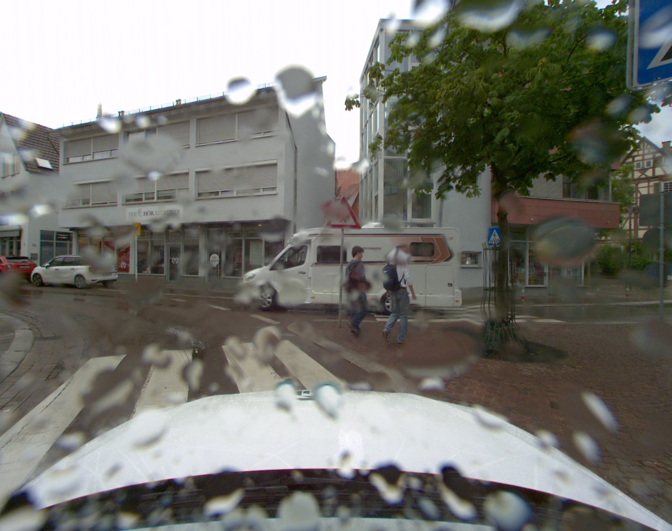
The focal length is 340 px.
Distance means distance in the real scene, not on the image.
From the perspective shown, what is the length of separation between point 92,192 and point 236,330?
58.9 ft

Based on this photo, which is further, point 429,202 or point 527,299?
point 429,202

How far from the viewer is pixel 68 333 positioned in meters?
6.90

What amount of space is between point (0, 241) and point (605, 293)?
38.7 m

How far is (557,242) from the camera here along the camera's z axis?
1992cm

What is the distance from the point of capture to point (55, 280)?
1598 centimetres

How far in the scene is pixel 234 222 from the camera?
16.8m

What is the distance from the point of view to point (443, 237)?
10498mm

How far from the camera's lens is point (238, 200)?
53.3ft

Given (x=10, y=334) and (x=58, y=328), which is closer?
(x=10, y=334)

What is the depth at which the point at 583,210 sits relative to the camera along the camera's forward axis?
17.5 metres

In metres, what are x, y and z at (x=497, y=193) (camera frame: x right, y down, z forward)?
(2.82, -1.27, 6.38)

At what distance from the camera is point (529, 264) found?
17.5m

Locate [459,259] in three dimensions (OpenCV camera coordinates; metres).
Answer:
(3.57, -0.17, 10.50)

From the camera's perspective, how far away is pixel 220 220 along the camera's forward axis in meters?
16.4

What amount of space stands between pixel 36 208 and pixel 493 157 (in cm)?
2849

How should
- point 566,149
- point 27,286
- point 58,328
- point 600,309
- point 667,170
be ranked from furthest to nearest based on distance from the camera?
1. point 667,170
2. point 27,286
3. point 600,309
4. point 58,328
5. point 566,149

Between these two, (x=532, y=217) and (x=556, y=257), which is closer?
(x=532, y=217)

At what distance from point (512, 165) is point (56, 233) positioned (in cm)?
2924

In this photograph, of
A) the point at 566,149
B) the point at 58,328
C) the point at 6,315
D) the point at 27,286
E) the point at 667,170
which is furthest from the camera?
the point at 667,170

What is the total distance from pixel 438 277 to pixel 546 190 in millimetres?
10116

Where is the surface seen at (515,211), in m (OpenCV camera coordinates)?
(7.95, -2.42, 16.26)

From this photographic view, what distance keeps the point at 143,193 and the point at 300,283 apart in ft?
41.7
